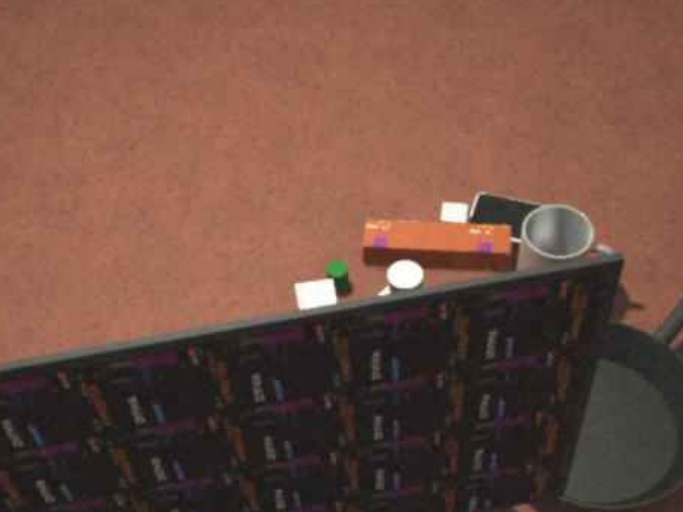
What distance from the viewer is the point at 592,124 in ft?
4.847

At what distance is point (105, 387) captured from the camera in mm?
744

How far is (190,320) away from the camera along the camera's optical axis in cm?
129.2

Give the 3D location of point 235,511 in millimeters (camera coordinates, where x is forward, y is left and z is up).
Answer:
(917, 92, -221)

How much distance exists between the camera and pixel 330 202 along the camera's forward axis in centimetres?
140.6

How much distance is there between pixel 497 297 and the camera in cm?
75.1

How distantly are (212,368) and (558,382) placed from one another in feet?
0.940

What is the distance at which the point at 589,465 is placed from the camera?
3.728ft

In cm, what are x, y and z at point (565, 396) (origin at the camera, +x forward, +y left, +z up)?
(87.5, -18.6, -11.6)

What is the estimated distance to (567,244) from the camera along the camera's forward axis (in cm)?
127.8

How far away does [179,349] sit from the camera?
727 mm
